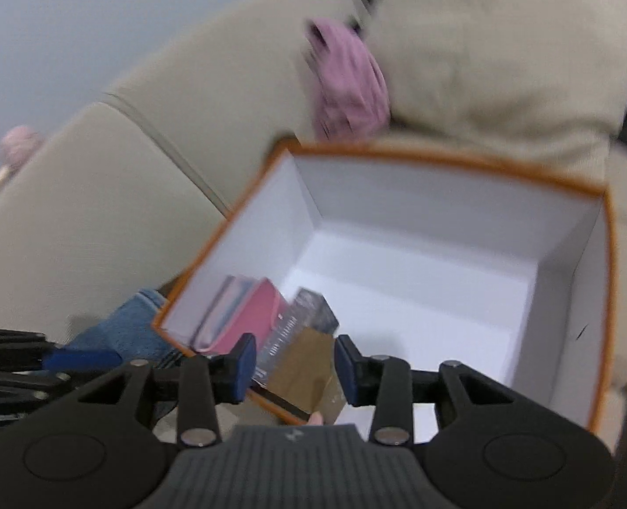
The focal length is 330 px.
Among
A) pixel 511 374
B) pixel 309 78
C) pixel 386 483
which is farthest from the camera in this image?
pixel 309 78

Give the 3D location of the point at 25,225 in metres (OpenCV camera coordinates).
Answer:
(-0.372, -0.043, 0.302)

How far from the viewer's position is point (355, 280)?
331 mm

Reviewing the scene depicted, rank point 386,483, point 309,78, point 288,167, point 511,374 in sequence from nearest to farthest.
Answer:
point 386,483 < point 511,374 < point 288,167 < point 309,78

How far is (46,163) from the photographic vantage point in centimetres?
33.0

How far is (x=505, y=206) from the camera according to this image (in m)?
0.23

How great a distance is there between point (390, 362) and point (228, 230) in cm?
21.4

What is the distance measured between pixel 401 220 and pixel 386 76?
0.749ft

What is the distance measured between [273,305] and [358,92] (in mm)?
321

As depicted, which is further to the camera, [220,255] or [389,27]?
[389,27]

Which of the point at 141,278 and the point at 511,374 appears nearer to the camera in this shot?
the point at 511,374

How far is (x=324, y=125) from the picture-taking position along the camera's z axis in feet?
1.49

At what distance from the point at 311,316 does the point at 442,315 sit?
0.12 m

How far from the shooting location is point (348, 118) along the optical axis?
1.402ft

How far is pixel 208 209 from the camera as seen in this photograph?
0.47m

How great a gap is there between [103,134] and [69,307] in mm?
245

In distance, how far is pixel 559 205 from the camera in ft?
0.67

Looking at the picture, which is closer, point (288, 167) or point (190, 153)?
point (288, 167)

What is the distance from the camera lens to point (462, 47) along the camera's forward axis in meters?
0.34

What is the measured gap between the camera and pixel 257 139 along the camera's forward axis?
494mm

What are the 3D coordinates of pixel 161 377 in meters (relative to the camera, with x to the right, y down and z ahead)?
(-0.043, 0.035, 0.082)

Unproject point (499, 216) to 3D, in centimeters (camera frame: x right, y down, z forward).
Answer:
(15.5, -3.3, 24.2)

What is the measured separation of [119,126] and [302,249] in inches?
12.86
